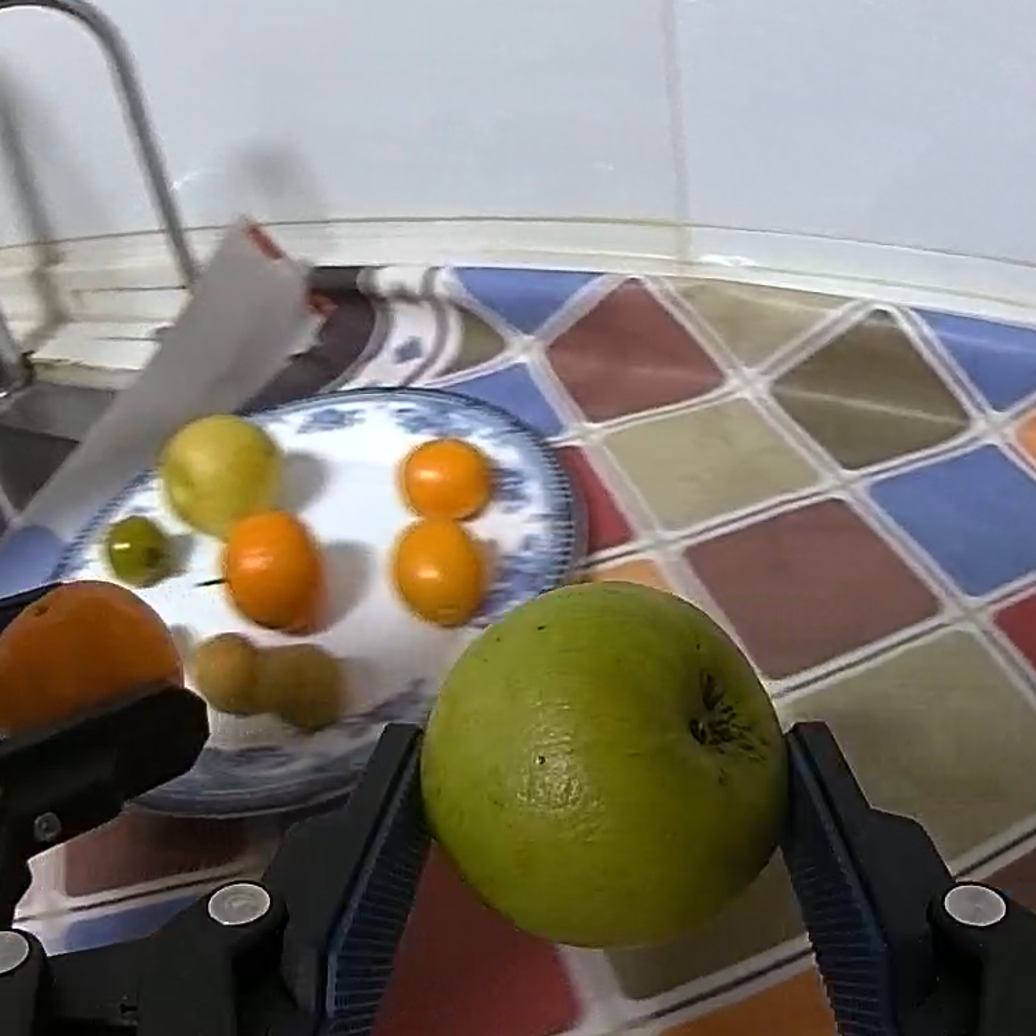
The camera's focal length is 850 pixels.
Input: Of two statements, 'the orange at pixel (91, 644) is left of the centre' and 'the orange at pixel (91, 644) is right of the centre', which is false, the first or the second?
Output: The second
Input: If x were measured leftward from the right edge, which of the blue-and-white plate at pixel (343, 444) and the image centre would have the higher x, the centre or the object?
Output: The object
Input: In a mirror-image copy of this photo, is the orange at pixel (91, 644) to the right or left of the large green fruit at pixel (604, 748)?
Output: Right
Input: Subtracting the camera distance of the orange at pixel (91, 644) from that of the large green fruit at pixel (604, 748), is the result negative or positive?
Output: Negative
